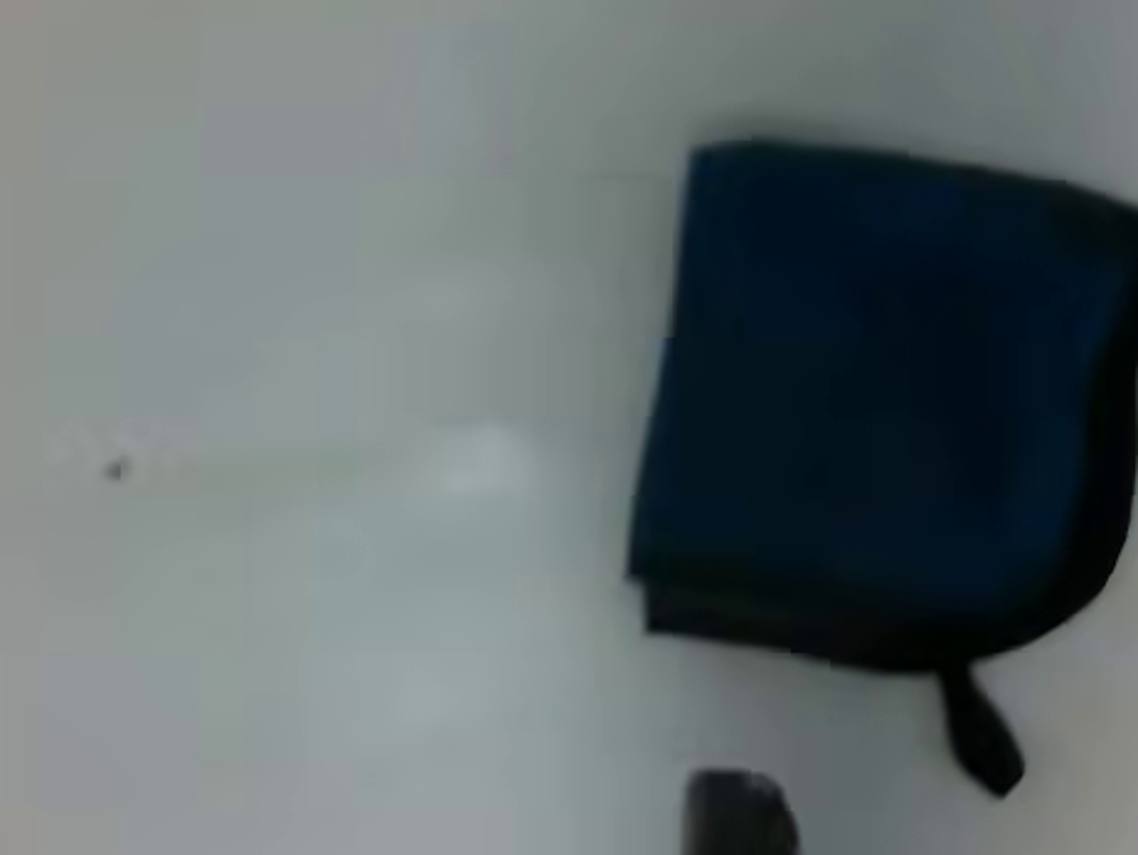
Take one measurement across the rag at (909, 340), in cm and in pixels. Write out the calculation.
Real span ≈ 12.2 cm
Endpoints: (838, 663), (949, 163)
Apparent span = sqrt((949 - 838)^2 + (663 - 163)^2) = 512 px
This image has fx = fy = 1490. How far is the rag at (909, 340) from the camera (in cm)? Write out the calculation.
Depth = focal length * real span / apparent span = 1490 * 12.2 / 512 = 35.5 cm
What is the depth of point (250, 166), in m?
0.34
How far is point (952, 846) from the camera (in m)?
0.38
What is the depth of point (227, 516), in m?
0.36
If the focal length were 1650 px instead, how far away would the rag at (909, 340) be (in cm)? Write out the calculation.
Depth = focal length * real span / apparent span = 1650 * 12.2 / 512 = 39.3 cm
